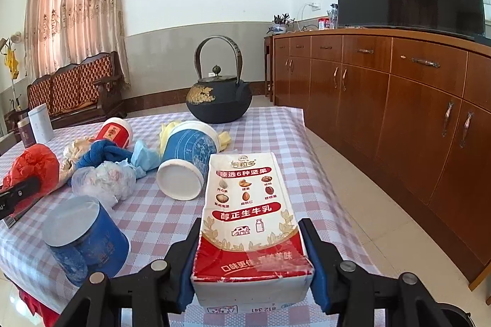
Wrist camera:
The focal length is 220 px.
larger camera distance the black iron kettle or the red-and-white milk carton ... The black iron kettle.
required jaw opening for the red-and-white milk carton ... 5 centimetres.
